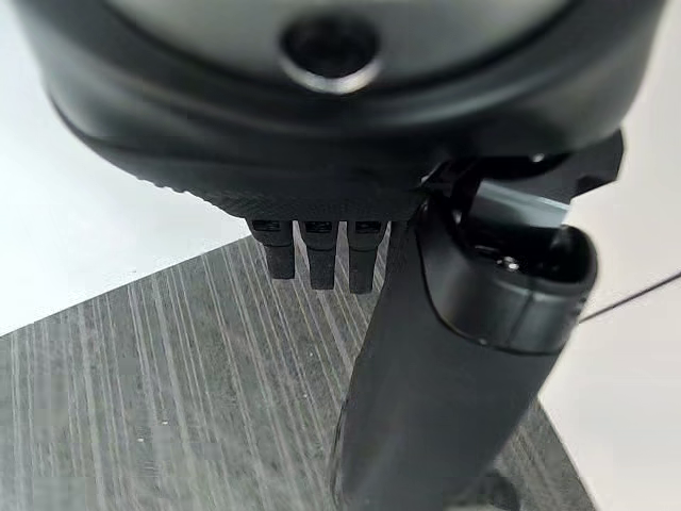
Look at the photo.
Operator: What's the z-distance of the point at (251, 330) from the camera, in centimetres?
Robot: 53.3
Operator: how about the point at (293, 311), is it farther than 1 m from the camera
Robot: nope
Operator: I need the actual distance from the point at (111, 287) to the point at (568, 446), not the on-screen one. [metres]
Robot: 0.778
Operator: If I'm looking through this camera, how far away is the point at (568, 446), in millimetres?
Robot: 457
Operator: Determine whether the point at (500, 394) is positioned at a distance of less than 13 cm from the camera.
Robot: yep
